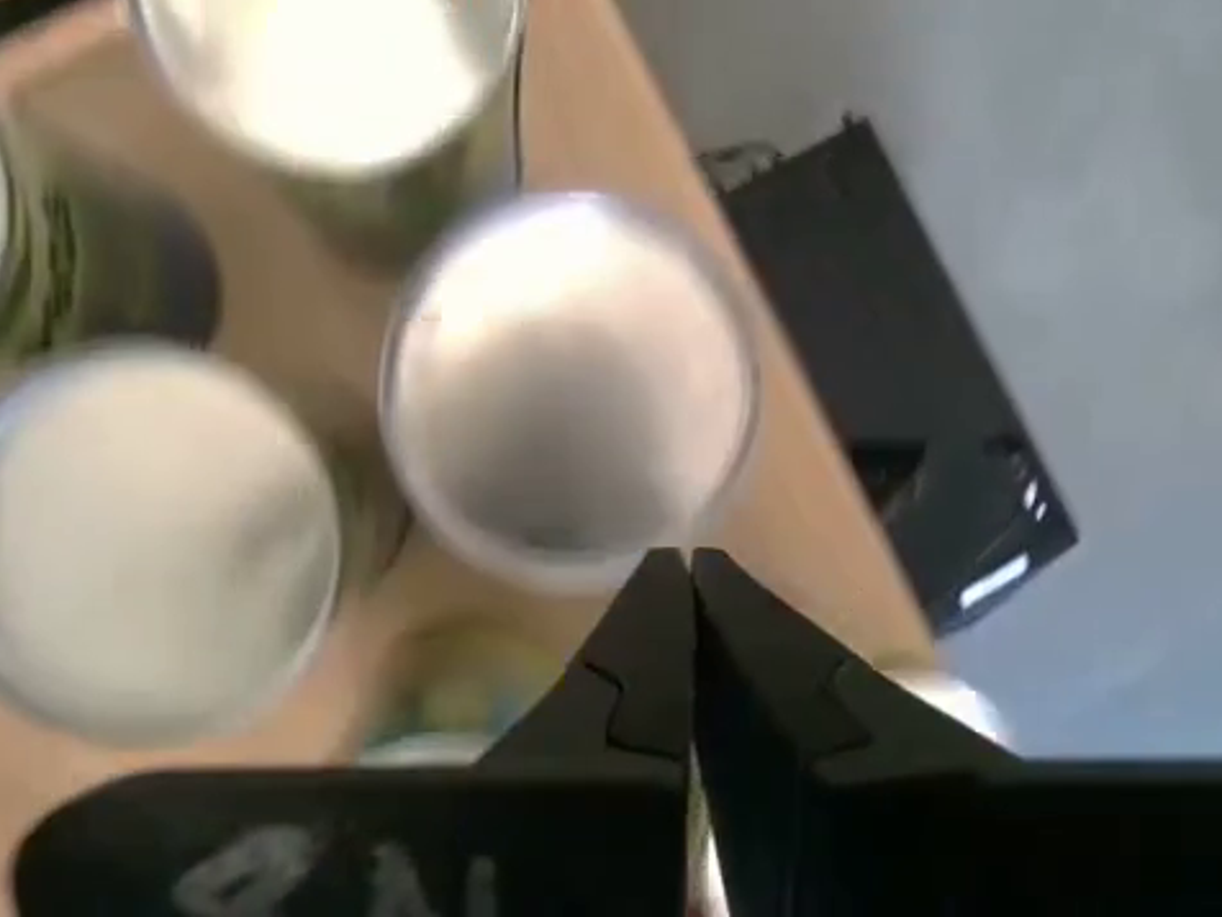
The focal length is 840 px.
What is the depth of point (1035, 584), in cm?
129.4
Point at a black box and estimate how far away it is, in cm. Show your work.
Pixel: (912, 378)
Edge pixels: (793, 155), (1010, 589)
Span in pixels = sqrt((1010 - 793)^2 + (589 - 155)^2) = 485 px
Actual span: about 45.4 cm
Depth = focal length * actual span / span in pixels = 840 * 45.4 / 485 = 78.6 cm
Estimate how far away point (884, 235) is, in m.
0.77
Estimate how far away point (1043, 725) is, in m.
1.31
